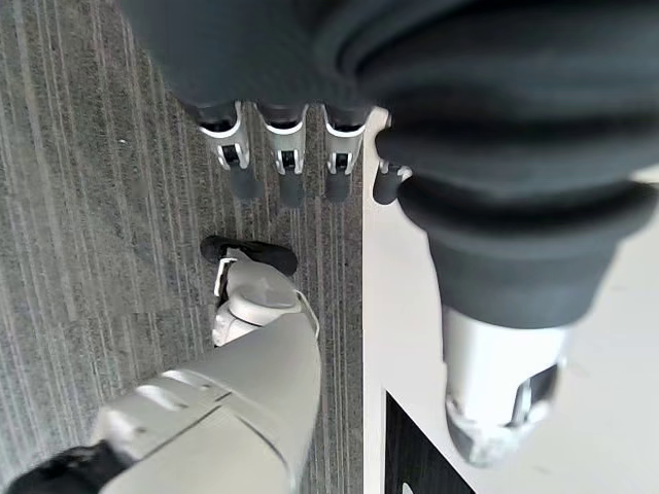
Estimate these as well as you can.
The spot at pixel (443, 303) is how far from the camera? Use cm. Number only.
7
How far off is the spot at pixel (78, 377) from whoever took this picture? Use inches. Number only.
24
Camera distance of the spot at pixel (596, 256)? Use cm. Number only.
5
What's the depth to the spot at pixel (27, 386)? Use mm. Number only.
592
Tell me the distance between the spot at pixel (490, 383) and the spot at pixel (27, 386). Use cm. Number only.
83
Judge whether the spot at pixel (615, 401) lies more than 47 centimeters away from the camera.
no
